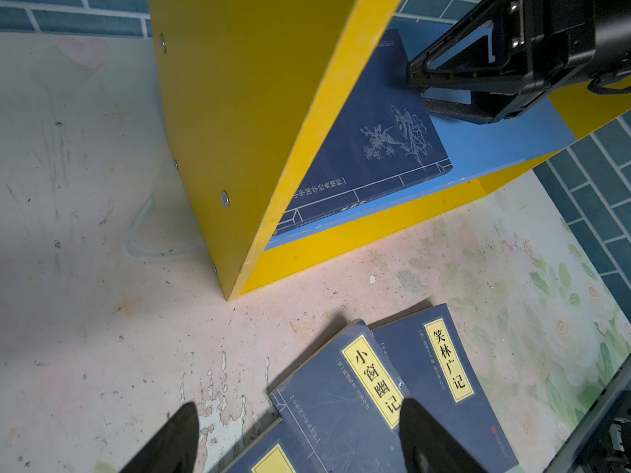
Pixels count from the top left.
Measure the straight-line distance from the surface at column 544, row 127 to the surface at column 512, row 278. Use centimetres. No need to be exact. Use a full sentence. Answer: Measured in 3D, the distance from the surface at column 544, row 127 to the surface at column 512, row 278 is 23 cm.
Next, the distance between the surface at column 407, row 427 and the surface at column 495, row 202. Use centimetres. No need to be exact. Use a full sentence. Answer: The 3D distance between the surface at column 407, row 427 and the surface at column 495, row 202 comes to 58 cm.
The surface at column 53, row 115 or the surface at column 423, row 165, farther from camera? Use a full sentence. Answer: Between the surface at column 53, row 115 and the surface at column 423, row 165, the greater distance from the camera belongs to the surface at column 53, row 115.
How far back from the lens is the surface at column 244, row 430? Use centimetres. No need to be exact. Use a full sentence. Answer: The surface at column 244, row 430 has a depth from the camera of 24 cm.
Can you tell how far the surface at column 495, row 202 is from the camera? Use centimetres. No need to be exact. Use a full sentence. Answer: The range from the camera to the surface at column 495, row 202 is 55 cm.
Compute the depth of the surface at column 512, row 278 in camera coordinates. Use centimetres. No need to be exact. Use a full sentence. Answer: The estimated depth of the surface at column 512, row 278 from the camera is 48 cm.
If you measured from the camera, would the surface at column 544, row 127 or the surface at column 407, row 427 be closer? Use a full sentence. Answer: Weighing the surface at column 544, row 127 against the surface at column 407, row 427 for camera distance, the nearer is the surface at column 407, row 427.
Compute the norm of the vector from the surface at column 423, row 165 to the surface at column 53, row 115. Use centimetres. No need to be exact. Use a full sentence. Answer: From the surface at column 423, row 165 to the surface at column 53, row 115 it is 39 cm.
